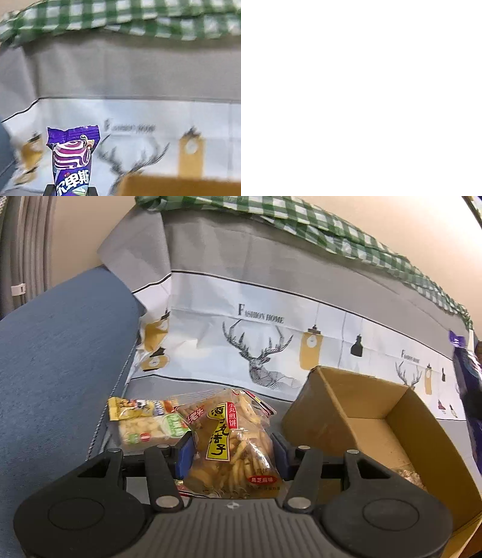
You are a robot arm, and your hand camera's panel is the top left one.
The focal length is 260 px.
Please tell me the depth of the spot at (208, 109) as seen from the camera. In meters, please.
0.612 meters
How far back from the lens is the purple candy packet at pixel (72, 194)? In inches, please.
4.6 inches
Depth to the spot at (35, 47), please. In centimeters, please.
66.3 centimeters
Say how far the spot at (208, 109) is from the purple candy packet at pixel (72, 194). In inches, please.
21.6 inches
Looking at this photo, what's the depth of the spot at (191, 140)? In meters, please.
0.612 meters
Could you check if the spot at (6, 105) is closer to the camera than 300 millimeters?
no
